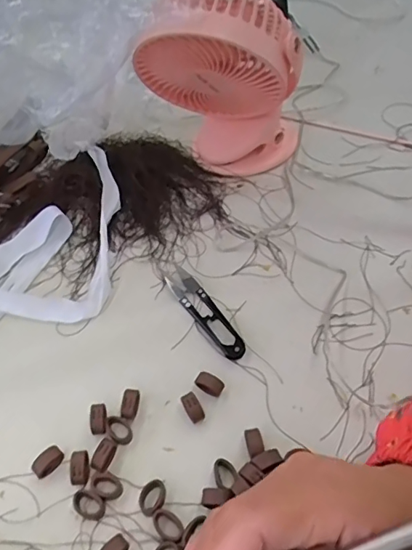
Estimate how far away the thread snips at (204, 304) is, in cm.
40.8
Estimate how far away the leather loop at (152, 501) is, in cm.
31.7
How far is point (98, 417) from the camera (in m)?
0.344
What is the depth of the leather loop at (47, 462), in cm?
33.3
